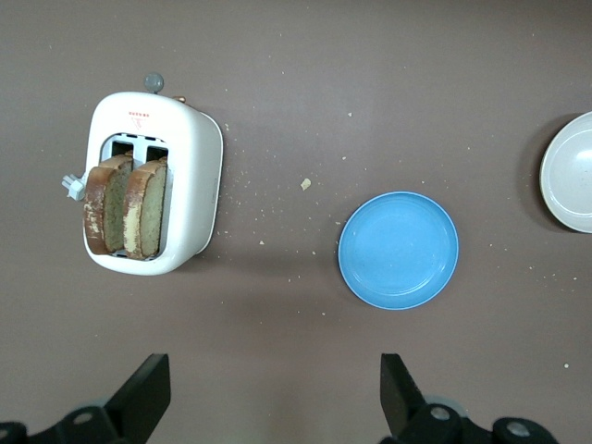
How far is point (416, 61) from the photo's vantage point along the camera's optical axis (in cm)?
56.2

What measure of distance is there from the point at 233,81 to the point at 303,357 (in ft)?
1.57

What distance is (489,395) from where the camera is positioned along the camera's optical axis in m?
0.65

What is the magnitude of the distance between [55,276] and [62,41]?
0.38m

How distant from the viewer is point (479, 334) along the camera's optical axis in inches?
24.89

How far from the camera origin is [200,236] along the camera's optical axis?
0.52 meters

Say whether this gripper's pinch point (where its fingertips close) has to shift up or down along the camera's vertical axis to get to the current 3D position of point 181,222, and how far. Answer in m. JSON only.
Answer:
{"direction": "up", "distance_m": 0.067}

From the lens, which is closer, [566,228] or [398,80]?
[398,80]

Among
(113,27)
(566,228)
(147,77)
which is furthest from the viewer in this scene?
(566,228)

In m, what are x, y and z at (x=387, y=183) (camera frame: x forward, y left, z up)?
(0.591, -0.145, 0.070)

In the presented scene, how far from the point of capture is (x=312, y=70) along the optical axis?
0.56m

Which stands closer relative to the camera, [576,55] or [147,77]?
[147,77]

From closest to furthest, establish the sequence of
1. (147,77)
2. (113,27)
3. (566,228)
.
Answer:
(147,77)
(113,27)
(566,228)

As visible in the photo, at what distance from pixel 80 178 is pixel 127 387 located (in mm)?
566

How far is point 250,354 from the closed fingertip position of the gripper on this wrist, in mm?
503

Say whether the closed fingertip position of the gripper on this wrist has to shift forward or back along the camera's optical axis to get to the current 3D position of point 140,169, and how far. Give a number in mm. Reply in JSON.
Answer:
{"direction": "forward", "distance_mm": 211}

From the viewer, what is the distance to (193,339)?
62.7 centimetres

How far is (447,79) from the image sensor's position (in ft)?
1.86

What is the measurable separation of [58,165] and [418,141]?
587 mm

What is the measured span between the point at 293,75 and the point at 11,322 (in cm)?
64.0

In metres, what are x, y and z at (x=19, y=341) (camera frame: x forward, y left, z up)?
(0.624, 0.490, -0.203)

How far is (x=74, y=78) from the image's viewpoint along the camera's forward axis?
560 millimetres

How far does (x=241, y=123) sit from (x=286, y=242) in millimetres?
207

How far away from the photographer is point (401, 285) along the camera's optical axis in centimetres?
61.3

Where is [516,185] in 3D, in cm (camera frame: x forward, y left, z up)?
(59.3, -36.2, 6.8)

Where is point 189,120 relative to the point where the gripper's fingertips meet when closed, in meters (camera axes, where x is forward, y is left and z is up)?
(0.260, 0.120, 0.187)

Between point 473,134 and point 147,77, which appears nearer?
point 147,77
